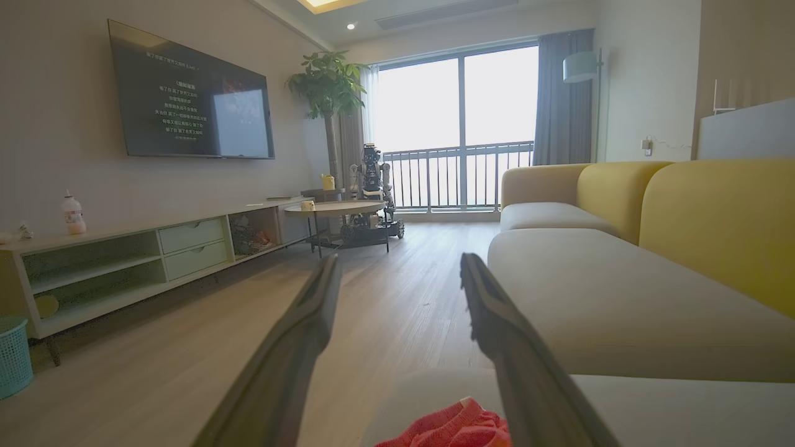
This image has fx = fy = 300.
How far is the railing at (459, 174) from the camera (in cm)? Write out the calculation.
Physical size ≈ 82.5 cm
Opposite edges: (457, 148), (462, 209)
Size in pixels = √((462 - 457)² + (209 - 148)²) = 61 px
Distance from the camera = focal length · physical size / size in pixels = 300 · 82.5 / 61 = 405.7 cm
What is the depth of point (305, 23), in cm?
328.6
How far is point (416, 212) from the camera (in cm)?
431.2
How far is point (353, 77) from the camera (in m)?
3.405
